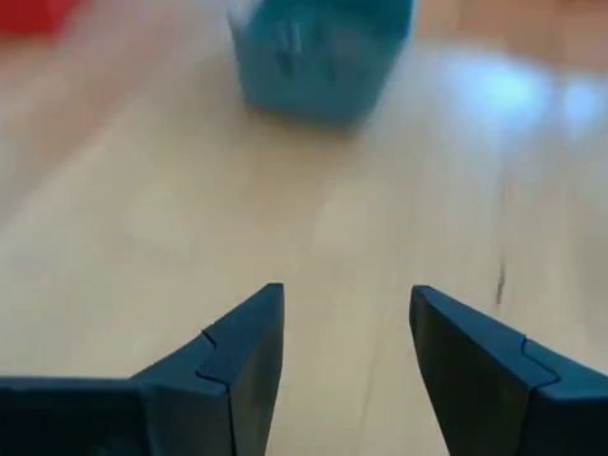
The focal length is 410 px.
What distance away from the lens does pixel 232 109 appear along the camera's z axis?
0.271 m

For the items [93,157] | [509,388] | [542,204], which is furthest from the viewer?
[542,204]

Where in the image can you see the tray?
(321, 51)

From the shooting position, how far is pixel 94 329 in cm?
17.3

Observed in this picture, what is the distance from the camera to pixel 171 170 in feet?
0.762

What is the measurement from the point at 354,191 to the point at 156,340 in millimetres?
133

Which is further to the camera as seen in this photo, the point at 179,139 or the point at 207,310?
the point at 179,139

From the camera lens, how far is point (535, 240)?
236mm

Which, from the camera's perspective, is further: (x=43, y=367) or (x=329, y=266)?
(x=329, y=266)

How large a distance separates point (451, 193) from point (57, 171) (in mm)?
226

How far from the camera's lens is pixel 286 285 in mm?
197

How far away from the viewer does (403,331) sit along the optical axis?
19.1cm

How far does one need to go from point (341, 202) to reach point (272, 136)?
65 millimetres

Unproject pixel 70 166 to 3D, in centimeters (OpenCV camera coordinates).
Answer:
(-12.9, -3.4, 22.4)

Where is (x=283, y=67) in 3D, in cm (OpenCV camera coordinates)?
(-1.2, -9.3, 23.8)

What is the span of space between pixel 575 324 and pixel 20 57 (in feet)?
1.230

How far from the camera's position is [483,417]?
68 mm

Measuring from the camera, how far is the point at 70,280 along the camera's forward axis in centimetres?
18.4
